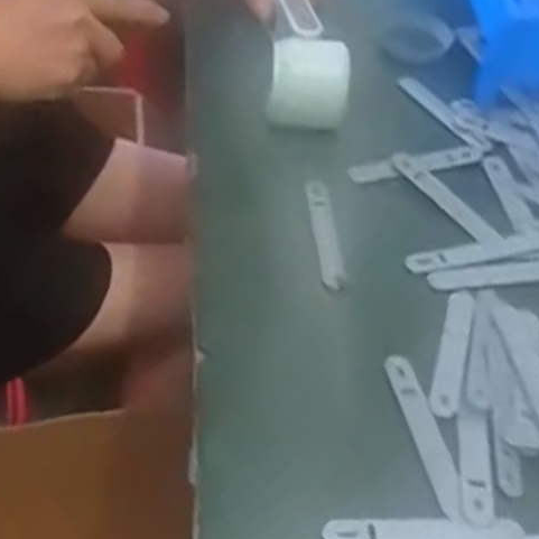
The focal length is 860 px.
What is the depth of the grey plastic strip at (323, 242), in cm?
52.8
